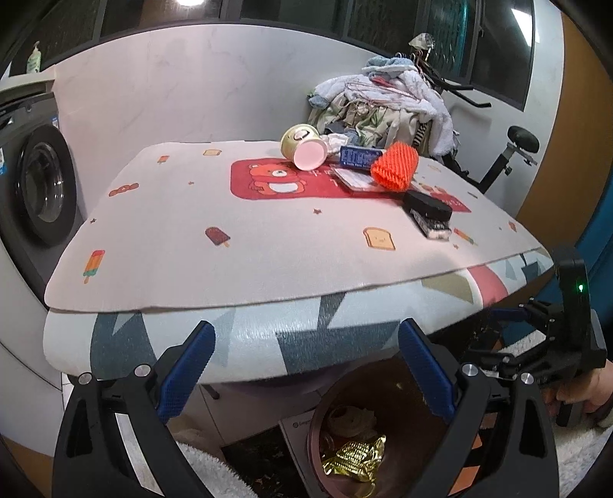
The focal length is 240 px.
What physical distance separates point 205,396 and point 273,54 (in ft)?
4.783

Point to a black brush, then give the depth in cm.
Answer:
(427, 215), 33.2 cm

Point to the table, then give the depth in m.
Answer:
(249, 245), 0.257 m

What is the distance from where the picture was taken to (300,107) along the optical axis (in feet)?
3.791

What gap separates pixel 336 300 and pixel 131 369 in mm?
199

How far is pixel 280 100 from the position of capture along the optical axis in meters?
1.078

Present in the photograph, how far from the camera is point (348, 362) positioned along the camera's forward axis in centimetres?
18.7

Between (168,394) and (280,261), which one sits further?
(280,261)

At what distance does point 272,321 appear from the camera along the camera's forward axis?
19.3 cm

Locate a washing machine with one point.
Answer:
(38, 192)

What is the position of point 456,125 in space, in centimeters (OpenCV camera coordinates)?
(105.9, -89.9, 120.4)

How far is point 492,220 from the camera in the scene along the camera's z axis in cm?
42.9

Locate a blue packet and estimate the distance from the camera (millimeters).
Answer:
(358, 158), 425 millimeters

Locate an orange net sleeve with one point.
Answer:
(395, 169)

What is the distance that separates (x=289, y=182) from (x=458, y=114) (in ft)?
5.194

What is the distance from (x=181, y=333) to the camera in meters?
0.170

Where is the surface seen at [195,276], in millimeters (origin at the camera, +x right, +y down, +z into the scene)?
(-106, 22, 213)

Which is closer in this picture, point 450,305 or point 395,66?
point 450,305

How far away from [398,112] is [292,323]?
3.378ft

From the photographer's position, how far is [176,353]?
0.260 feet

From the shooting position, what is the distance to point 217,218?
28.7 cm

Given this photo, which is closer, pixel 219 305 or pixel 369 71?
pixel 219 305

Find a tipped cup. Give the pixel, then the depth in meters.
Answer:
(305, 148), 0.402 meters
